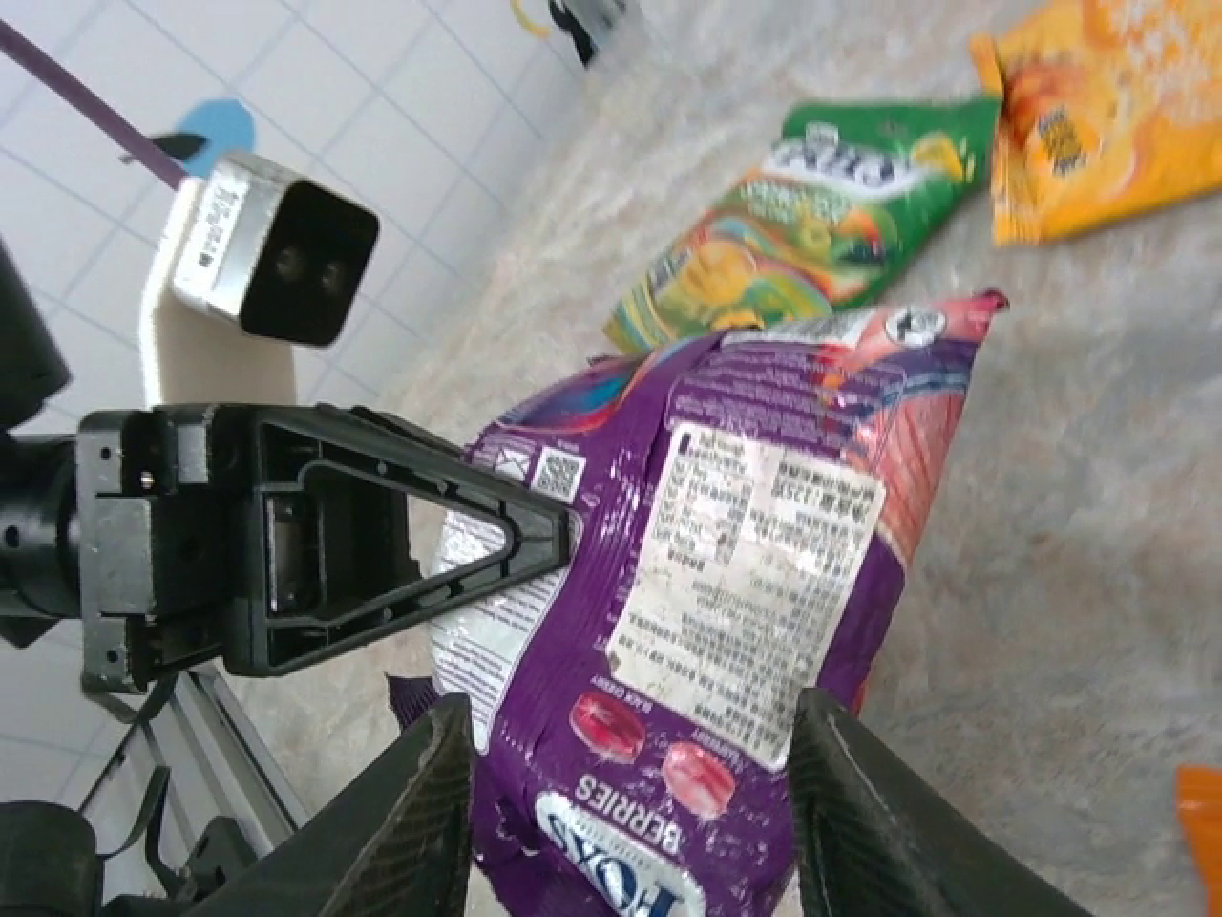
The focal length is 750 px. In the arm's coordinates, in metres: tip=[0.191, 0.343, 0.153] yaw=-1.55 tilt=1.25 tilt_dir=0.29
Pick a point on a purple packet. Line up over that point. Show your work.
Purple packet: at (749, 476)
Spot straight below the gripper: (1008, 897)
Error right in the picture: about 0.002 m
Error up in the picture: about 0.063 m
Picture right, in the arm's axes = (cos(yaw), sin(yaw)) = (cos(-1.55), sin(-1.55)) = (0.021, -1.000)
Picture up, in the arm's axes = (-sin(yaw), cos(yaw)) = (1.000, 0.021)
Move = error right * picture right + error up * picture up = 0.002 * (0.021, -1.000) + 0.063 * (1.000, 0.021) = (0.063, -0.001) m
Goal = tip + move = (0.191, 0.343) + (0.063, -0.001) = (0.254, 0.342) m
Length of the move = sqrt(0.063^2 + (-0.001)^2) = 0.063 m
Lined up before moving (within 0.02 m)? 0.063 >= 0.02, so no
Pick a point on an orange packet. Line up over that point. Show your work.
Orange packet: at (1110, 132)
Spot straight below the gripper: (1008, 897)
Error right in the picture: about 0.109 m
Error up in the picture: about 0.210 m
Picture right, in the arm's axes = (cos(yaw), sin(yaw)) = (cos(-1.55), sin(-1.55)) = (0.021, -1.000)
Picture up, in the arm's axes = (-sin(yaw), cos(yaw)) = (1.000, 0.021)
Move = error right * picture right + error up * picture up = 0.109 * (0.021, -1.000) + 0.210 * (1.000, 0.021) = (0.212, -0.105) m
Goal = tip + move = (0.191, 0.343) + (0.212, -0.105) = (0.403, 0.238) m
Length of the move = sqrt(0.212^2 + (-0.105)^2) = 0.237 m
Lined up before moving (within 0.02 m)? 0.237 >= 0.02, so no
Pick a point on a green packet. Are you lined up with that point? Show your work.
Green packet: at (808, 237)
Spot straight below the gripper: (1008, 897)
Error right in the picture: about 0.006 m (as if seen from straight overhead; perspective puts the point's pixel left of the landing spot)
Error up in the picture: about 0.235 m
Picture right, in the arm's axes = (cos(yaw), sin(yaw)) = (cos(-1.55), sin(-1.55)) = (0.021, -1.000)
Picture up, in the arm's axes = (-sin(yaw), cos(yaw)) = (1.000, 0.021)
Move = error right * picture right + error up * picture up = 0.006 * (0.021, -1.000) + 0.235 * (1.000, 0.021) = (0.235, -0.001) m
Goal = tip + move = (0.191, 0.343) + (0.235, -0.001) = (0.426, 0.342) m
Length of the move = sqrt(0.235^2 + (-0.001)^2) = 0.235 m
Lined up (within 0.02 m)? 0.235 >= 0.02, so no
